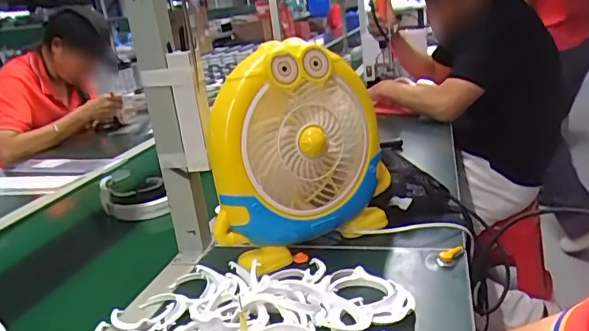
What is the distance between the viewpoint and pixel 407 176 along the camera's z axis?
770mm

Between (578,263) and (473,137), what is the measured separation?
104.6cm

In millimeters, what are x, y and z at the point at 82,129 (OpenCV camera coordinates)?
(-688, -118, 1648)

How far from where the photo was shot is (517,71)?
1.42 meters

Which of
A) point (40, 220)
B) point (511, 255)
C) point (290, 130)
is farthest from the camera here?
point (511, 255)

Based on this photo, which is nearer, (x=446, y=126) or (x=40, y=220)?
(x=40, y=220)

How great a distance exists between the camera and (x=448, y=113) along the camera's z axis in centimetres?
129.8

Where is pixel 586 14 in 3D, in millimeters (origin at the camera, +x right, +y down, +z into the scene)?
(1198, -620, 2078)

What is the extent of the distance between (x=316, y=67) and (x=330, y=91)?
0.146 feet

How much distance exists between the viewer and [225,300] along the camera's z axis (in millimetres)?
578

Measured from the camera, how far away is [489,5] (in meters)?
1.43

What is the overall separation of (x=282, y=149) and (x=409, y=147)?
2.332 ft

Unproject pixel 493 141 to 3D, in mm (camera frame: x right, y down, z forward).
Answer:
(547, -66, 1390)

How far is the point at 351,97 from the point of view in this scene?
2.256ft

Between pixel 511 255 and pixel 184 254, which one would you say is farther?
pixel 511 255

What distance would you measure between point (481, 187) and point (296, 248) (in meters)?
0.88

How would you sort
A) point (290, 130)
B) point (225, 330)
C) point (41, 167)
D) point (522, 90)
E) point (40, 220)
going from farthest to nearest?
point (522, 90) → point (41, 167) → point (40, 220) → point (290, 130) → point (225, 330)

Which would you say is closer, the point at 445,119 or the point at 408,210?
the point at 408,210

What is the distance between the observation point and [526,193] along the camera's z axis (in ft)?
4.68

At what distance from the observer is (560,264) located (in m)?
2.01

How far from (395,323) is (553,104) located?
124.3 centimetres

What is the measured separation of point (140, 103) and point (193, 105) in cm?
146.3

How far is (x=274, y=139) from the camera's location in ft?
2.06
